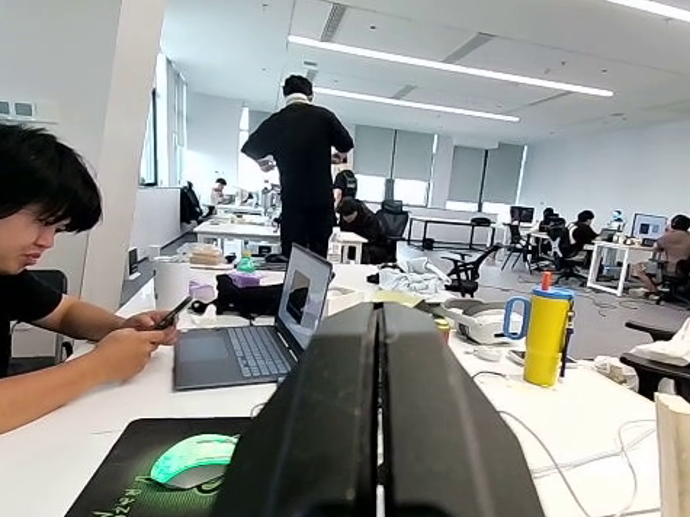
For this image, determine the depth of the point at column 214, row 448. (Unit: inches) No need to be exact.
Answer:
23 in
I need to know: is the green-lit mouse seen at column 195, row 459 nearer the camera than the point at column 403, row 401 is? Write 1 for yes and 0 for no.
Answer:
0
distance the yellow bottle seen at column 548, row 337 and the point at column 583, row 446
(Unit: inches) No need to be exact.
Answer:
10 in
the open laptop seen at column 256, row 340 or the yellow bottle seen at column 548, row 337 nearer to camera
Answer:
the yellow bottle
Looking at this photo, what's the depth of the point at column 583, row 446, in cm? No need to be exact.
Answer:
68 cm
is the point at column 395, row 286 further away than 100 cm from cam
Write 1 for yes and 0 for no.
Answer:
1
